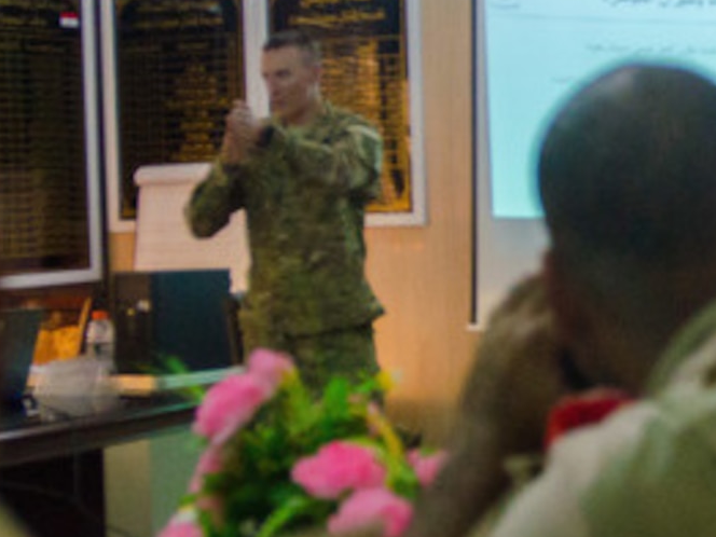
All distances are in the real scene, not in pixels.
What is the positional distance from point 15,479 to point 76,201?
2.55 metres

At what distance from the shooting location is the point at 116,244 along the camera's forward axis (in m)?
6.24

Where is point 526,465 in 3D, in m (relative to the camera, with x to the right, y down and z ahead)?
(0.12, 0.14, 1.20)

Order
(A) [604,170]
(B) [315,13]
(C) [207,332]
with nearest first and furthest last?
(A) [604,170] < (C) [207,332] < (B) [315,13]

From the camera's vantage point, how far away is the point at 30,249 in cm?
594

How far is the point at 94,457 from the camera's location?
3.77m

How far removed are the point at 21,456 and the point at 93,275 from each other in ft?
9.34

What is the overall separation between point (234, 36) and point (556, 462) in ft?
16.6

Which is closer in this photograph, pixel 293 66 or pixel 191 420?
pixel 191 420

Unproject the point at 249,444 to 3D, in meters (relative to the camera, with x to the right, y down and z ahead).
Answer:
(-0.10, 0.16, 1.51)

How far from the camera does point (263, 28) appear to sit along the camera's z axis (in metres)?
5.84

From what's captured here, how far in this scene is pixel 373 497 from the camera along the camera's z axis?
4.47 feet

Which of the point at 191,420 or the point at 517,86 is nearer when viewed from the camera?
the point at 191,420

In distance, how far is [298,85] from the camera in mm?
4883

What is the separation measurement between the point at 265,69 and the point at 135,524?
169 centimetres

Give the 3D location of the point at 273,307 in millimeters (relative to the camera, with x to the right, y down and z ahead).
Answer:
(-246, 116, 4900)

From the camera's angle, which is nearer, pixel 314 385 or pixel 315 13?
pixel 314 385

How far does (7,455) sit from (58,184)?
281 centimetres

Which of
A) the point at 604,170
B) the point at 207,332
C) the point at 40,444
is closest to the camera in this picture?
the point at 604,170

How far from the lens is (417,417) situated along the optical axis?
5.64 metres

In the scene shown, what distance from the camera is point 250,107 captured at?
5.85 meters

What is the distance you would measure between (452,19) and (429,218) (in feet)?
2.18

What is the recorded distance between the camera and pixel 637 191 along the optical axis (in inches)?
47.6
